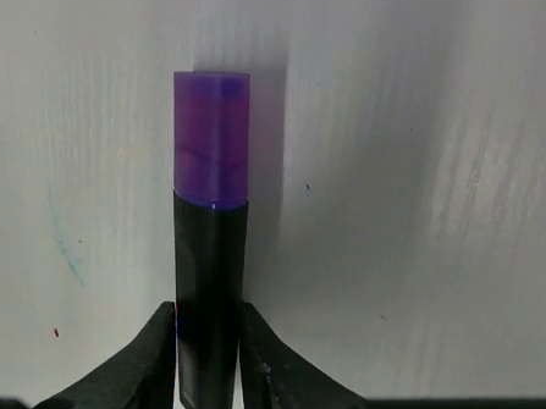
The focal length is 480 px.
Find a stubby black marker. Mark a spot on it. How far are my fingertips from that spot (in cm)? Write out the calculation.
Where the fingertips would meet: pixel (206, 313), depth ≈ 14.9 cm
Stubby black marker: pixel (210, 99), depth ≈ 11.3 cm
Ahead = object depth − fingertip depth = 11.3 − 14.9 = -3.6 cm
Right of the fingertips ≈ 0.1 cm
Down from the fingertips ≈ -5.6 cm
Straight-line distance = √(ahead² + right² + down²) = √((-3.6)² + 0.1² + (-5.6)²) = 6.7 cm
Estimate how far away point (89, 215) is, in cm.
15.9
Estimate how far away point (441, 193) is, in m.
0.121
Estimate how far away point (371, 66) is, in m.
0.116
